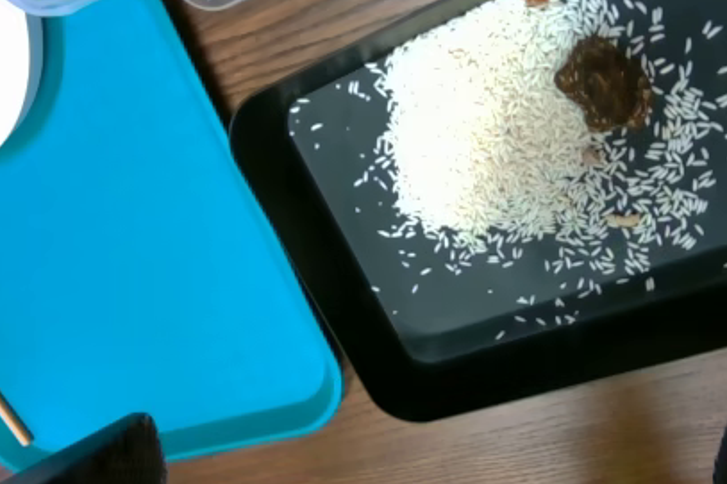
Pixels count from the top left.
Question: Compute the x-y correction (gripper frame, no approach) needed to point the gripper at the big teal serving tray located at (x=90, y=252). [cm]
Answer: Left 21.3 cm, then down 8.5 cm.

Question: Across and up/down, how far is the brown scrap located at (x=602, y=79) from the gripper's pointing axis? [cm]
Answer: Right 6.7 cm, then up 3.1 cm.

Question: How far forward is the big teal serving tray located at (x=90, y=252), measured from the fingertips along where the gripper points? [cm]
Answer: Roughly 24.2 cm.

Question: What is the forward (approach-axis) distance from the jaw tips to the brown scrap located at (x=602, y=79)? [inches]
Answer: Roughly 6.7 in.

